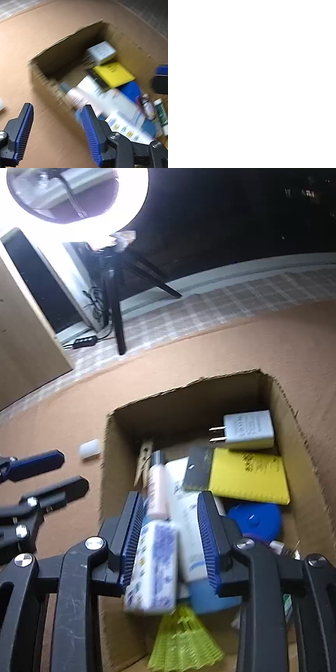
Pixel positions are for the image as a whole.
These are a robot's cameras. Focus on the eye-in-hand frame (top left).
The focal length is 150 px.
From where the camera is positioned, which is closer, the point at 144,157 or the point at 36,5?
the point at 144,157

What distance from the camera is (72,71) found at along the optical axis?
9.79 inches

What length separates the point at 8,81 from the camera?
0.694 feet

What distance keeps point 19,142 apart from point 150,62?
24.2 centimetres

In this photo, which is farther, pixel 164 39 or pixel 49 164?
pixel 164 39

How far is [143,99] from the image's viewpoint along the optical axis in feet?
0.822

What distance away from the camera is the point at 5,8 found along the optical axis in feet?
0.968

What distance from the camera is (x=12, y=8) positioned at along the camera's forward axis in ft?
0.985

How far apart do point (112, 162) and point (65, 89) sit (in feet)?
0.493

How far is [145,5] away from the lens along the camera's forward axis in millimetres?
526

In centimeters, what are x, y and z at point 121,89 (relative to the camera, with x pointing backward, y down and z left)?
(-24.3, 1.0, -6.3)

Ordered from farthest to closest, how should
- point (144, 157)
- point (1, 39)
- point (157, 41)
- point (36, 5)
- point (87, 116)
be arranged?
point (157, 41) > point (36, 5) > point (1, 39) > point (87, 116) > point (144, 157)

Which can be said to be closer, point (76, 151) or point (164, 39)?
point (76, 151)

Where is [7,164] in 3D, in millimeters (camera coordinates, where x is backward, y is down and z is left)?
(-65, 47, 40)

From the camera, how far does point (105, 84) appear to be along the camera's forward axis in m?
0.224

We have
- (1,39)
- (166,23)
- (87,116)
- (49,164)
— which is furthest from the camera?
(166,23)

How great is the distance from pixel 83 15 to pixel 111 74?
0.631ft

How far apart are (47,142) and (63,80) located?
0.100 metres

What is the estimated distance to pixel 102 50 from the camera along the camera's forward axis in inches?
10.15

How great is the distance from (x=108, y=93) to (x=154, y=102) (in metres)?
0.111

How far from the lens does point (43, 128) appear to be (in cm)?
19.7

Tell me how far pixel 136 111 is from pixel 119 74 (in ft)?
0.258

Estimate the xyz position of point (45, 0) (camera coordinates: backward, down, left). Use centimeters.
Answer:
(-34.7, -23.3, 10.1)
